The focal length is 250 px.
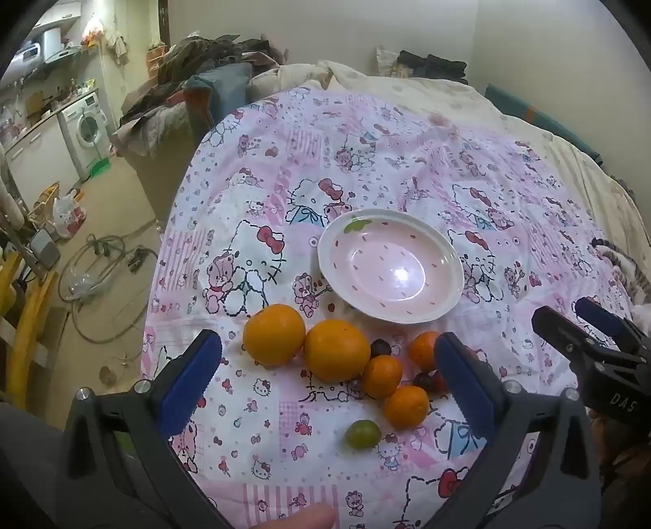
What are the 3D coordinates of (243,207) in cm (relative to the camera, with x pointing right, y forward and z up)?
(-12.2, 34.8, 7.8)

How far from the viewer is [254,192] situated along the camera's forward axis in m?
0.384

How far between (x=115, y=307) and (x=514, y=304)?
4.139 feet

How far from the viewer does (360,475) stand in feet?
0.519

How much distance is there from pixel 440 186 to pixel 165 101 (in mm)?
821

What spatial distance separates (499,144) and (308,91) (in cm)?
68.4

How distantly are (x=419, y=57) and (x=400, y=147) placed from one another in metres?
1.238

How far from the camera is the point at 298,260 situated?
1.017 ft

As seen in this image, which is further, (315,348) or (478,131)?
(478,131)

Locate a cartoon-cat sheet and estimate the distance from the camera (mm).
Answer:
[467, 162], 499 mm

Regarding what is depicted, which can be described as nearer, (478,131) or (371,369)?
(371,369)

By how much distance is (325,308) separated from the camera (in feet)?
0.921

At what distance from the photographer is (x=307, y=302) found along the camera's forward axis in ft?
0.915

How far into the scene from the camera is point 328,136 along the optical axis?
21.57 inches

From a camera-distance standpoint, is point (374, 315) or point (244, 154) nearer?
point (374, 315)

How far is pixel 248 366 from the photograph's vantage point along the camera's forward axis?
22.0cm

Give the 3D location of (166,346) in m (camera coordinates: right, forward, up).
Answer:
(-0.193, 0.244, -0.103)

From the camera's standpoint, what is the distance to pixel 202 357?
3.30 inches
